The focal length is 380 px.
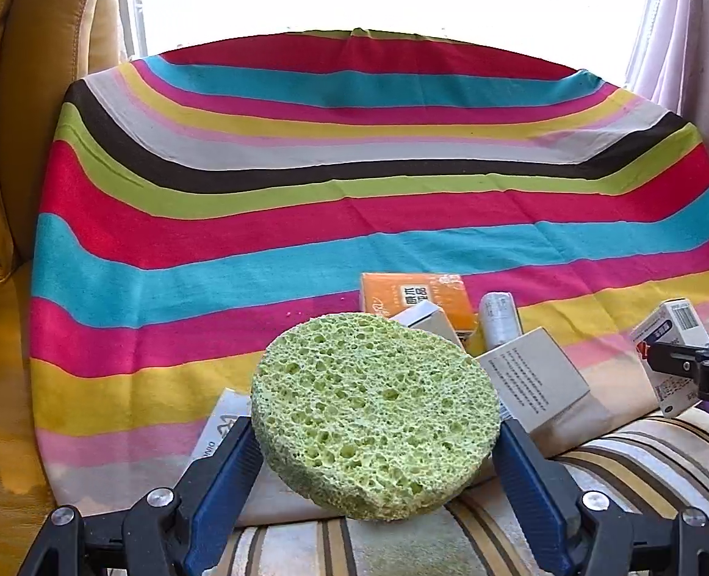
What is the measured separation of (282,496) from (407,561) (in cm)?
8.2

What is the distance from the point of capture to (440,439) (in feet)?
0.31

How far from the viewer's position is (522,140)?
1.789 feet

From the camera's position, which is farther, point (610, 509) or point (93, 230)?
point (93, 230)

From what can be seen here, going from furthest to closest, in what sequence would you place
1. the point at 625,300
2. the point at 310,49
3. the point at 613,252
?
the point at 310,49, the point at 613,252, the point at 625,300

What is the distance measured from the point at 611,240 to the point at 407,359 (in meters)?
0.38

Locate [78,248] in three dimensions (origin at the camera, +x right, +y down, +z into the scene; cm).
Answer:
(-22.2, -3.7, 24.3)

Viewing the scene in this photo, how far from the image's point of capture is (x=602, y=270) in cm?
32.1

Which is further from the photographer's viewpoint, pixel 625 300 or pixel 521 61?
pixel 521 61

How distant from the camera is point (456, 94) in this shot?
57.4 centimetres

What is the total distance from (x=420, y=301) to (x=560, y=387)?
0.10 meters

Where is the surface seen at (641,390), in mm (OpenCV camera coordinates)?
(225, 75, 224)

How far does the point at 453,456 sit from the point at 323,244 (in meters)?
0.26

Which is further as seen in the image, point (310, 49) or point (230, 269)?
point (310, 49)

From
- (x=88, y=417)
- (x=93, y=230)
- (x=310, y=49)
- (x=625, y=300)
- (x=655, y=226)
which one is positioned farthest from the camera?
(x=310, y=49)

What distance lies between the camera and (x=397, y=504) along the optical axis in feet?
0.26

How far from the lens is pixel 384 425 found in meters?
0.10

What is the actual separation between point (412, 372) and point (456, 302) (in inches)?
5.46

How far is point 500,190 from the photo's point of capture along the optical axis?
415mm

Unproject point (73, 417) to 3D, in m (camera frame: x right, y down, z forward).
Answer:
(-0.194, 0.082, 0.192)

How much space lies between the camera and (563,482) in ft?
0.23

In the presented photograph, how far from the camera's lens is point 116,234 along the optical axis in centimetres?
28.8

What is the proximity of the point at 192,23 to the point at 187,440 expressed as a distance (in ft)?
2.13
